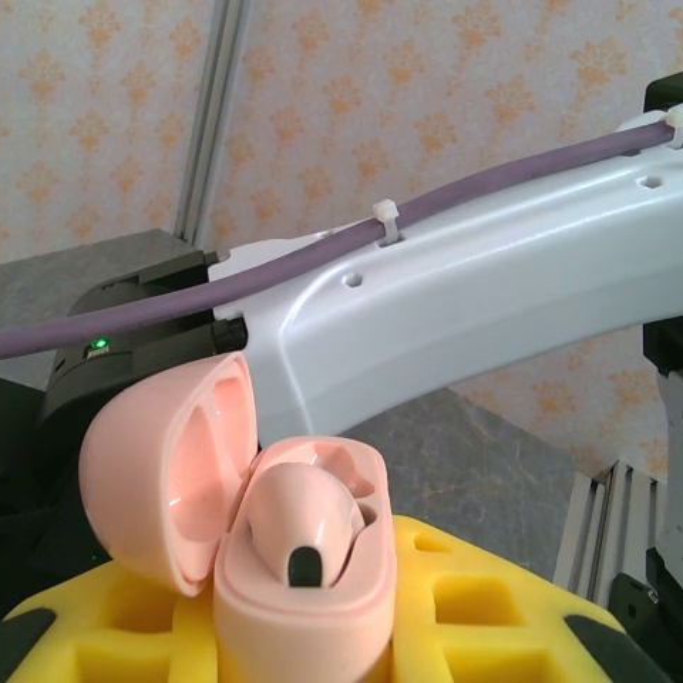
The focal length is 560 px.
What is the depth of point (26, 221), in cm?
70.0
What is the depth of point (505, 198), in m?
0.173
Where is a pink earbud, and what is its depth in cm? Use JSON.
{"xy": [303, 518], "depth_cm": 5.8}
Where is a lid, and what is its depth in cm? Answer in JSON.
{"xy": [171, 447], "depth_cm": 5.9}
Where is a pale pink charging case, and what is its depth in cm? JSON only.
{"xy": [303, 629], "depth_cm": 5.3}
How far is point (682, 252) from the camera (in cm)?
16.8
